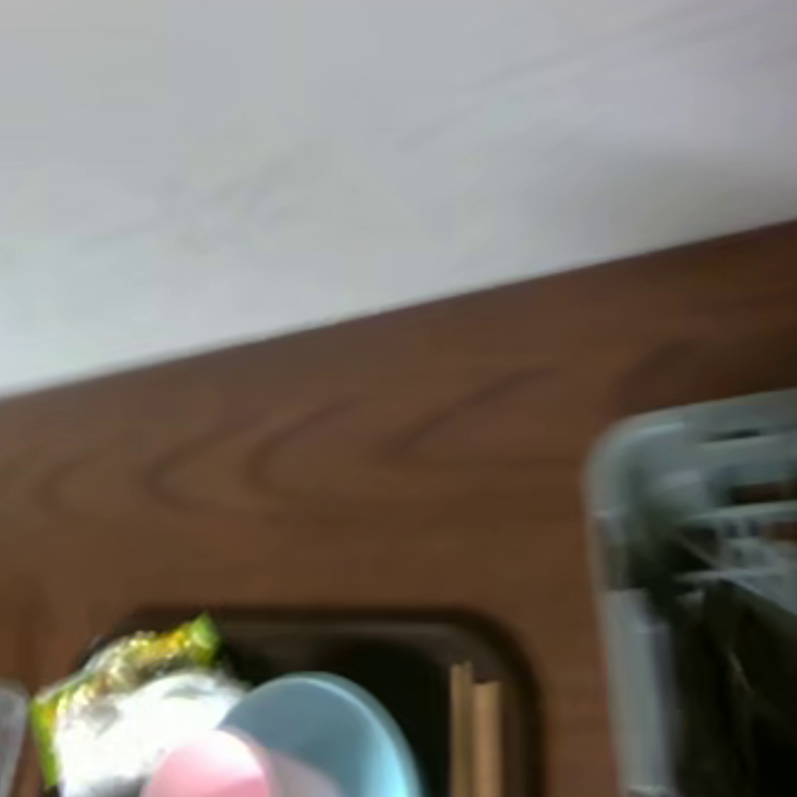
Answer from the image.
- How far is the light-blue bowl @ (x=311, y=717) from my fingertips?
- 12.5 inches
